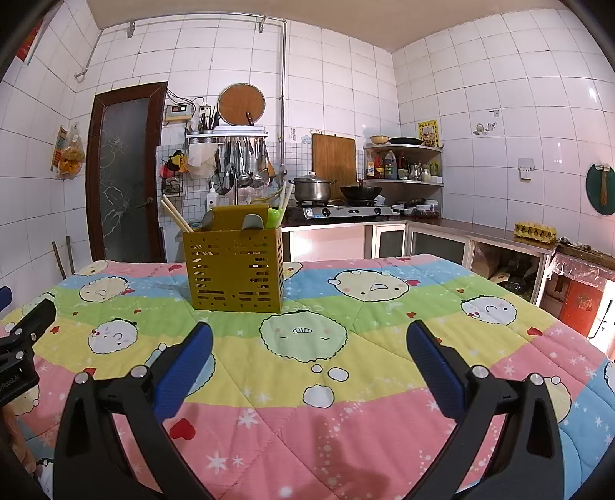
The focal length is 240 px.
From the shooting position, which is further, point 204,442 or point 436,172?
point 436,172

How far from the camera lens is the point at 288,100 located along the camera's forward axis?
64.90 inches

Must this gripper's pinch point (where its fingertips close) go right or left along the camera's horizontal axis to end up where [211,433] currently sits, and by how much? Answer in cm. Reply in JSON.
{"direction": "left", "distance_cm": 8.0}

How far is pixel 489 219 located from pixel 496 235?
47.3 cm

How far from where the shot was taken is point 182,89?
127.6 cm

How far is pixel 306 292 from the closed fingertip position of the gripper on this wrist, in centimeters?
29.4

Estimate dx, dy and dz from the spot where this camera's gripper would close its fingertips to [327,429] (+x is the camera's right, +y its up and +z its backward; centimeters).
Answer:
(1.4, -10.7, -2.4)

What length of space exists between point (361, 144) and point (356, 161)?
20.3 centimetres

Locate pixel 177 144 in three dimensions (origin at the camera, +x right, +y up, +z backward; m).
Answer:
(-0.936, 0.772, -1.379)

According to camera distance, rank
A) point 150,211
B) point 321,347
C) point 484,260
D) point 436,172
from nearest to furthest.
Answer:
point 321,347 → point 484,260 → point 150,211 → point 436,172

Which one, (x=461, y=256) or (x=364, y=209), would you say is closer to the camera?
(x=461, y=256)

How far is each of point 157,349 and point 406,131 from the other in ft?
8.69

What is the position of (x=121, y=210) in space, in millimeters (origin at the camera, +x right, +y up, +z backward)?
(-1371, 305, -1322)

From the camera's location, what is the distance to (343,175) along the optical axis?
197.6 cm

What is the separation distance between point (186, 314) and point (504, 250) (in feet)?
5.91

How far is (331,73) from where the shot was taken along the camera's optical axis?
5.685ft

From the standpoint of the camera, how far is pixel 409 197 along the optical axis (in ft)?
7.14

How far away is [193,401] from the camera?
0.564 feet

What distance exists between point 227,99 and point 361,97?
1.28 meters

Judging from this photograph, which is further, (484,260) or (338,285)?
(484,260)

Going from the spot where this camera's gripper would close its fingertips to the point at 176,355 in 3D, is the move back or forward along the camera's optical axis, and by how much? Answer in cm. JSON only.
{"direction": "back", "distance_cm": 5.3}

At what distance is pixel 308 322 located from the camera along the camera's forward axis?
0.32 m

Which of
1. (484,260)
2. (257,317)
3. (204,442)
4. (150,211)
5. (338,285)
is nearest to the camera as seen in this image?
(204,442)

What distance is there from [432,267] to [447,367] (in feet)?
1.64

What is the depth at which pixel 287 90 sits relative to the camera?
161.9 centimetres

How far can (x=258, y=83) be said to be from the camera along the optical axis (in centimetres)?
151.0

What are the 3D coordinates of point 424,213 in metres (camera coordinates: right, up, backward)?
(0.975, 0.325, -1.798)
